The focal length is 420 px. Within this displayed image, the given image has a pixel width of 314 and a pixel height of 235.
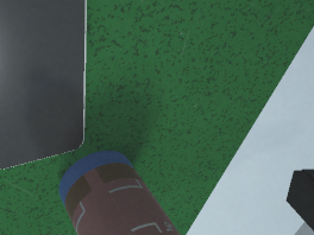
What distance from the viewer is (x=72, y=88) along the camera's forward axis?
29.8 centimetres

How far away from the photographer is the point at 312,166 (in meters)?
0.57

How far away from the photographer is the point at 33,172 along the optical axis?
1.126ft

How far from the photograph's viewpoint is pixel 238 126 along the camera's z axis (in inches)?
17.47

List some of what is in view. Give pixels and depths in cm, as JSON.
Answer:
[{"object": "phone", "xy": [30, 57], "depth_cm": 26.3}]
